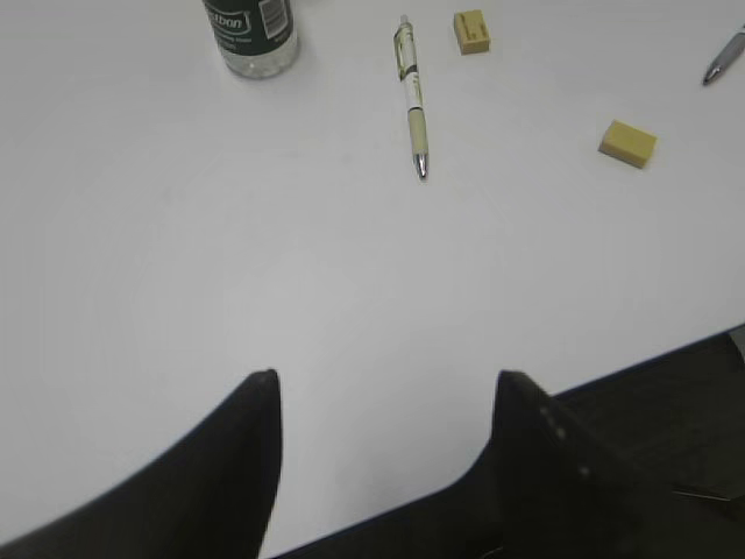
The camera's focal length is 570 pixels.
Does the pen at (x=412, y=100) sit on the left-hand side of the gripper in this picture?
Options: No | Yes
Answer: No
Along the gripper's pointing direction, would the pen at (x=412, y=100) lie beyond a 60 cm advance?
Options: Yes | No
Answer: No
Quick one: in the hand's frame, is the pen at (x=412, y=100) up or down from the tool line, and how far?
Options: down: 3.1 cm | up: 3.1 cm
Answer: up: 3.1 cm
